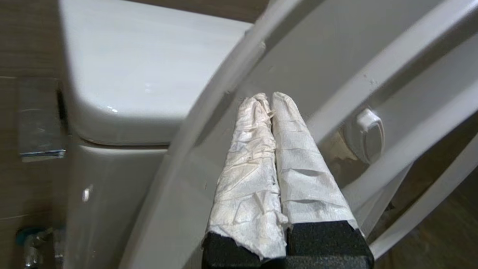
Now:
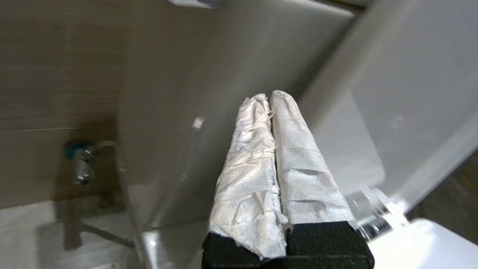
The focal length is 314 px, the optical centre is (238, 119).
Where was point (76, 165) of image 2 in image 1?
[26, 251]
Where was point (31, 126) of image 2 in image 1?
out of view
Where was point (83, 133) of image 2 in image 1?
[35, 219]
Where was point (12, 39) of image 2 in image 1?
out of view
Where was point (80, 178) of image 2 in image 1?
[28, 265]
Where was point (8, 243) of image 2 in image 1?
out of view
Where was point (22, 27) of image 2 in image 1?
out of view
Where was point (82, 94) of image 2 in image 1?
[31, 185]
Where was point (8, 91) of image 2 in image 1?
out of view
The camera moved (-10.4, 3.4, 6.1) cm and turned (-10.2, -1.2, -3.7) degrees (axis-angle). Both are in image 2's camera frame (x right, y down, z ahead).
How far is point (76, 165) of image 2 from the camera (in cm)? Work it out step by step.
Match in image 1: (26, 251)
Lens distortion: small
Without the rotation = (26, 251) rotated by (10.2, 1.2, 3.7) degrees = (40, 175)
Parallax in x = 40 - 76 = -36 px
Pixels from centre = 40 - 238 = -198 px
Depth = (focal length * move right - pixels from centre * move ahead) / parallax = (314 * (-10.4) - (-198) * 6.1) / (-36) = (-3265.6 - (-1207.8)) / (-36) = -2057.8 / (-36) = 57.2 cm
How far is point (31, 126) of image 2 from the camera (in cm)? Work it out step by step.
Match in image 1: out of view, so can't triangulate
Depth by eye ~ 50.8 cm
